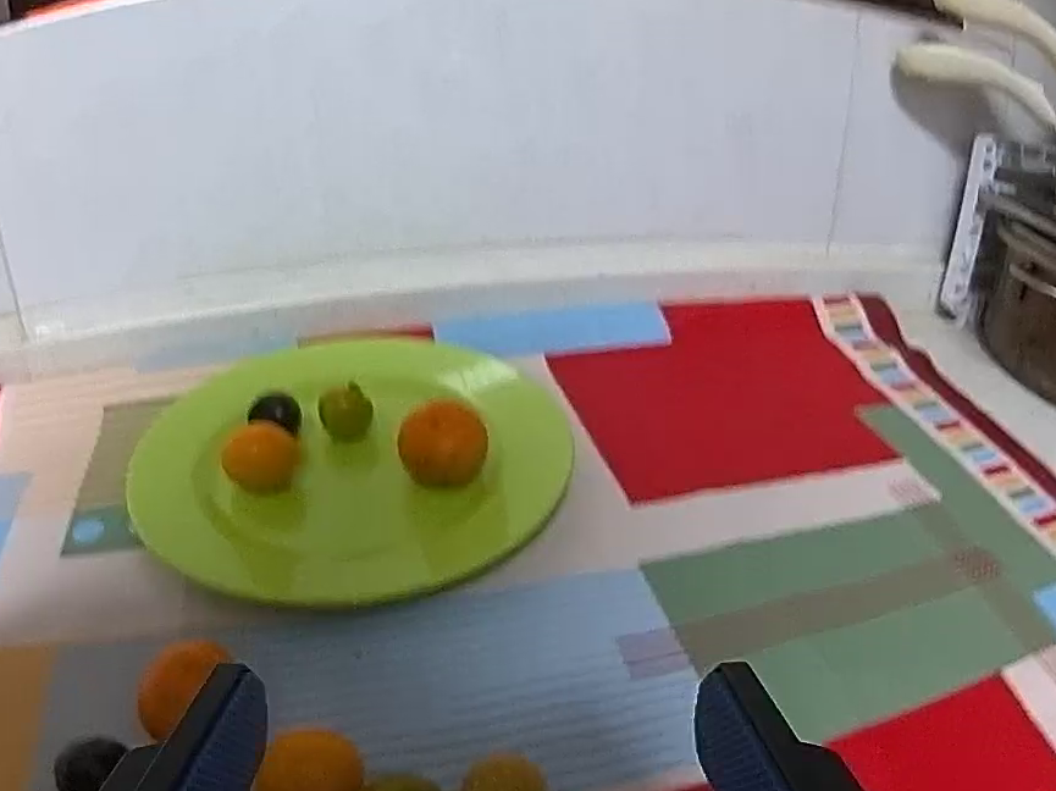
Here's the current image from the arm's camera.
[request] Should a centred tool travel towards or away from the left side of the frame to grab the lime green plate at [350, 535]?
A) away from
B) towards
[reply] B) towards
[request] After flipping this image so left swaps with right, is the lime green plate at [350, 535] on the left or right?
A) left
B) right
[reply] B) right
